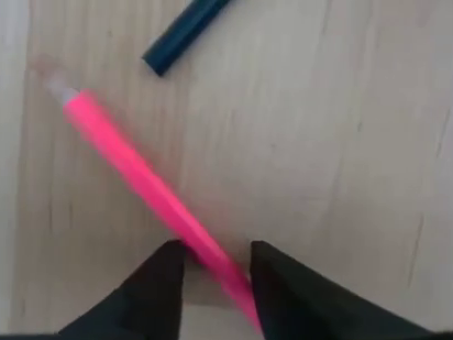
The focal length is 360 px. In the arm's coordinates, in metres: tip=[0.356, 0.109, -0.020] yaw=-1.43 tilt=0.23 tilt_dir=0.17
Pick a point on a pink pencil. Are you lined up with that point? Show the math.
Pink pencil: at (147, 181)
Going straight down, the gripper lands at: (218, 257)
Error right in the picture ≈ -0.020 m
Error up in the picture ≈ 0.025 m
Picture right, in the arm's axes = (cos(yaw), sin(yaw)) = (cos(-1.43), sin(-1.43)) = (0.140, -0.990)
Picture up, in the arm's axes = (-sin(yaw), cos(yaw)) = (0.990, 0.140)
Move = error right × picture right + error up × picture up = -0.020 × (0.140, -0.990) + 0.025 × (0.990, 0.140) = (0.022, 0.023) m
Goal = tip + move = (0.356, 0.109) + (0.022, 0.023) = (0.378, 0.132) m
Distance to move = √(0.022² + 0.023²) = 0.032 m
Lined up (within 0.02 m)? 0.032 ≥ 0.02, so no
